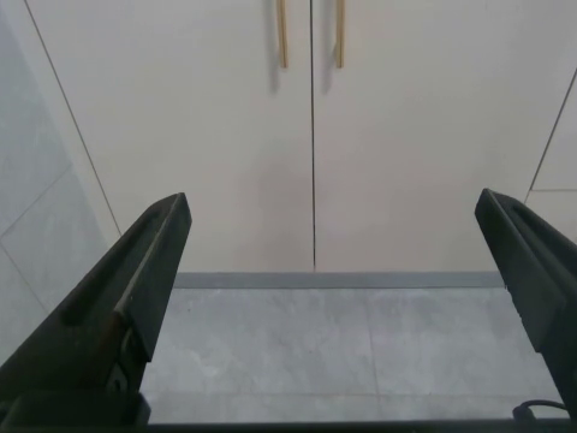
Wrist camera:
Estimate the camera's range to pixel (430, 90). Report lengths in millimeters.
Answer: 602 millimeters
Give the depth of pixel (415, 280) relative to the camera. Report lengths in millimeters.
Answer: 942 millimeters
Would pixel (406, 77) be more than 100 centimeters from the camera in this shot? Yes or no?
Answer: No
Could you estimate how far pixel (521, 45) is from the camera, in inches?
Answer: 21.7 inches
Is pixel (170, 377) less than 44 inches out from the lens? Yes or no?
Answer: Yes
